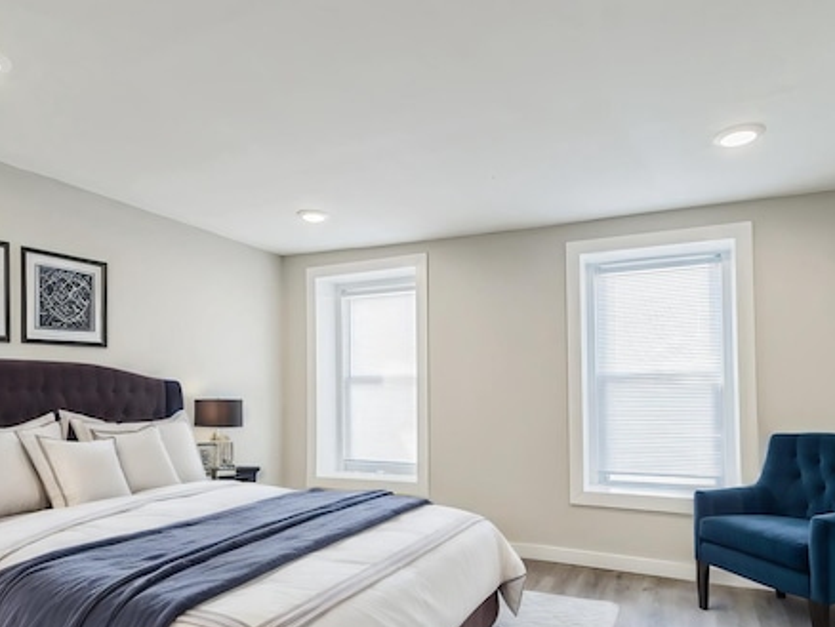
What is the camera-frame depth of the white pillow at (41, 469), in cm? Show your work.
Opposite edges: (43, 424), (51, 507)
Real size parallel to the image plane ≈ 39.2 cm
Size in pixels = √((51 − 43)² + (507 − 424)²) = 83 px
Focal length ≈ 590 px
Distance = focal length × real size / size in pixels = 590 × 39.2 / 83 = 278.7 cm
